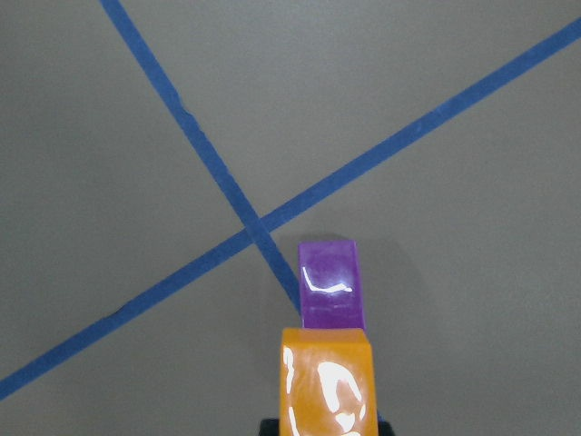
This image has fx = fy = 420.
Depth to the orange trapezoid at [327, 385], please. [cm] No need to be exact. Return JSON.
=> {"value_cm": 14}
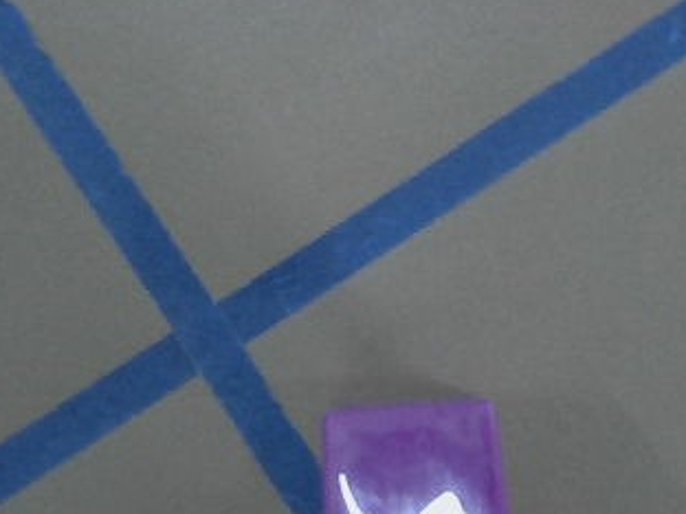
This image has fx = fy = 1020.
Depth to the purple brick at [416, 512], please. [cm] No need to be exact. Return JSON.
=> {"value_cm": 17}
